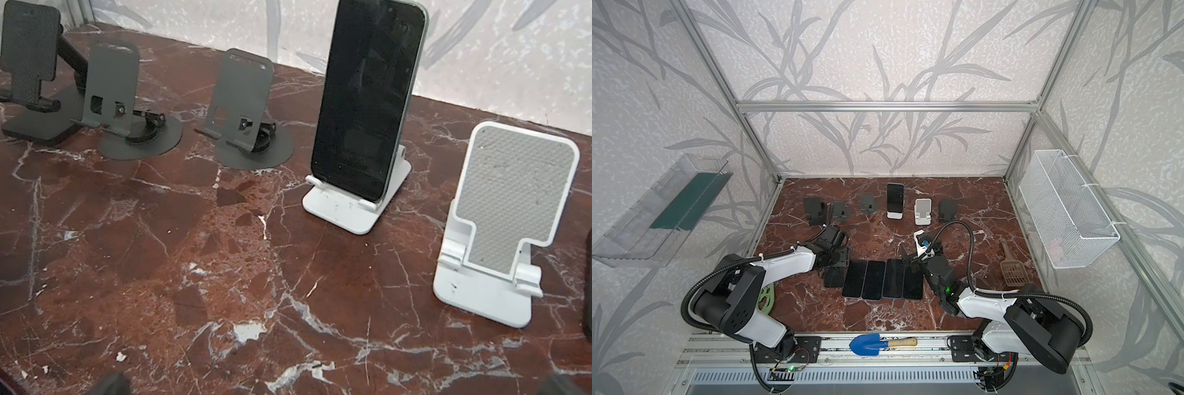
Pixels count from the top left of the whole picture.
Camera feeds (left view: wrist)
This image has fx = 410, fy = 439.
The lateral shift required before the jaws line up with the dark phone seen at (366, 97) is 2.5 centimetres to the right.
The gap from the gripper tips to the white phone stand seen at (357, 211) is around 25.2 centimetres.
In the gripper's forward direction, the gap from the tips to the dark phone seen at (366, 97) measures 23.9 centimetres.
